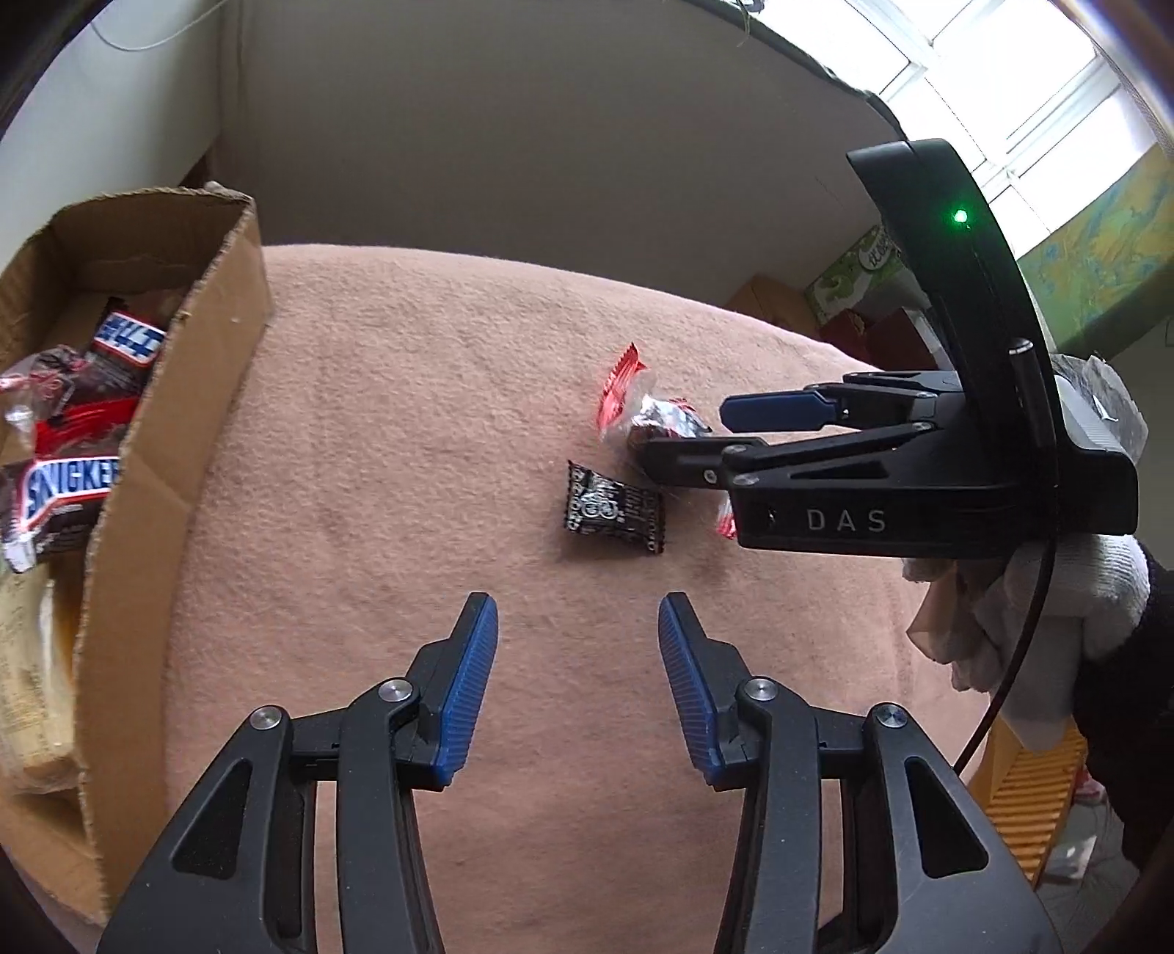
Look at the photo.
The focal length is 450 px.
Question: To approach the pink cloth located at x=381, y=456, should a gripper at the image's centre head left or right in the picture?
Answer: Left.

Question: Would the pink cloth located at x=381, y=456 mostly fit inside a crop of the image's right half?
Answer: No.

